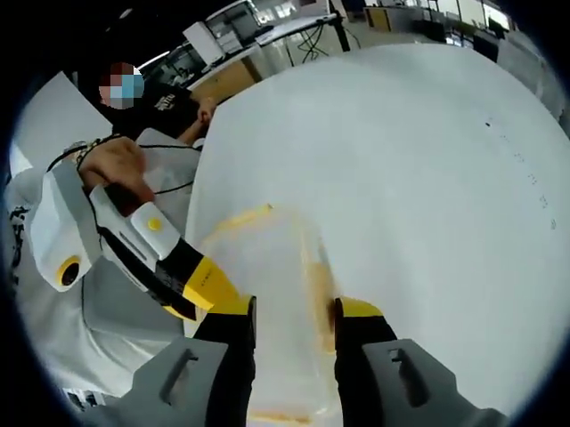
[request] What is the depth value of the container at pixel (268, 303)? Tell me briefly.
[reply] Roughly 195 millimeters from the viewpoint.
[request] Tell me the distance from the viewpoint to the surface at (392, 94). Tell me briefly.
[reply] Somewhere near 269 millimeters.
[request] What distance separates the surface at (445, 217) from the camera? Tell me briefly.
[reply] The camera is 158 millimeters from the surface at (445, 217).
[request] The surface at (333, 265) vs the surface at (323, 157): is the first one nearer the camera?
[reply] Yes
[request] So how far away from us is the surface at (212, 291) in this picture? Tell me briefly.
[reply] That's 98 millimeters.
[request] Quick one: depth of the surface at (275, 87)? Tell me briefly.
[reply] 442 millimeters or so.
